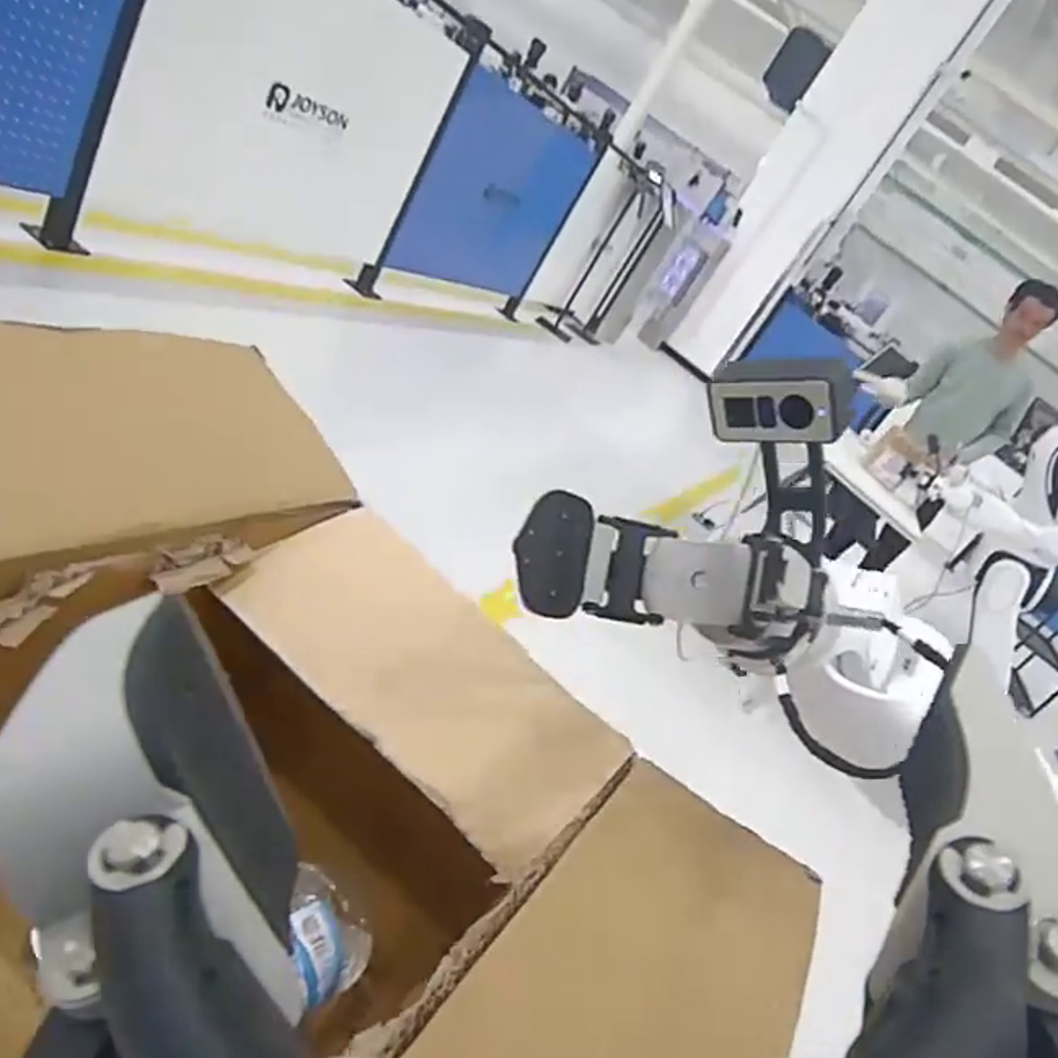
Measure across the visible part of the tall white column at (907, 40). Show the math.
Physical size ≈ 71.4 cm
Opposite edges: (864, 8), (950, 72)
Size in the image = √((950 - 864)² + (72 - 8)²) = 107 px
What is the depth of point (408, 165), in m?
3.157
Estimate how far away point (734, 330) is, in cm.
623.6
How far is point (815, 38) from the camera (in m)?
5.463
